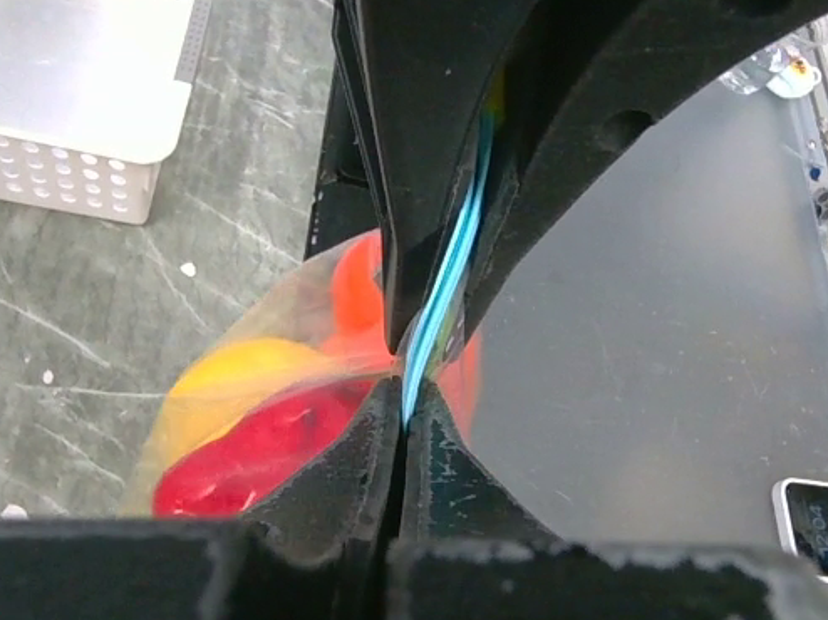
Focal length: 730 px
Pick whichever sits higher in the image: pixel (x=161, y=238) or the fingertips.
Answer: pixel (x=161, y=238)
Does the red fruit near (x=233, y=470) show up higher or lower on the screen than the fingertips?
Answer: lower
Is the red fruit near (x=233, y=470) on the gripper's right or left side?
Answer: left
